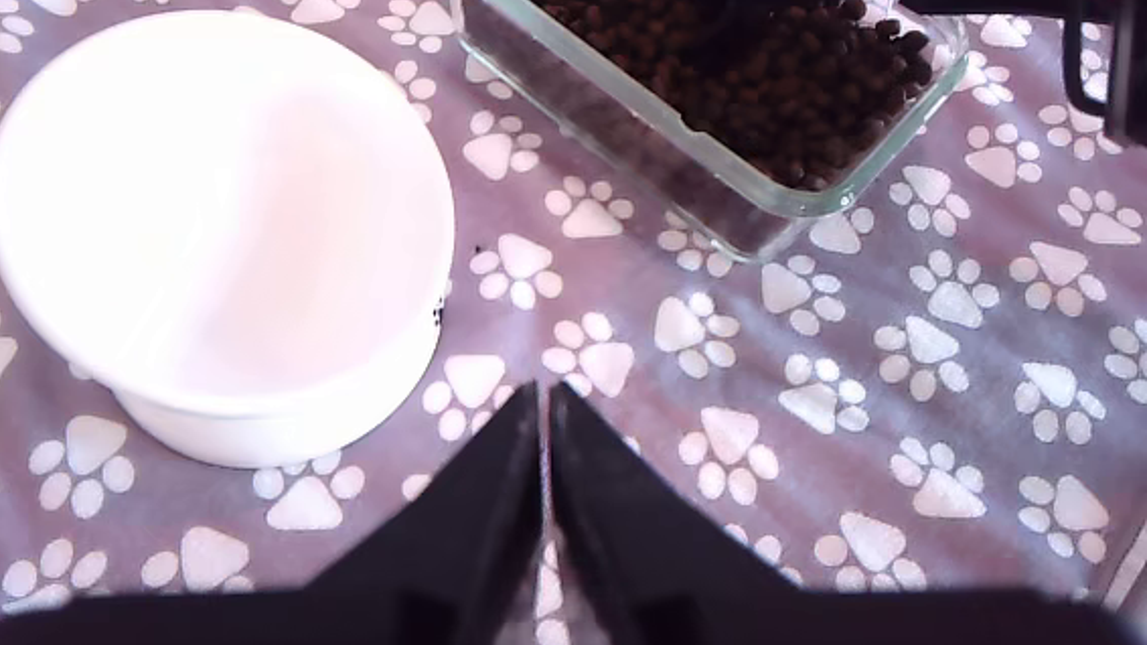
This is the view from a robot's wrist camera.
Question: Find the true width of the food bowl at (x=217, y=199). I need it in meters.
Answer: 0.149 m

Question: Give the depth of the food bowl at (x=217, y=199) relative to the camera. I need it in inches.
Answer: 11.9 in

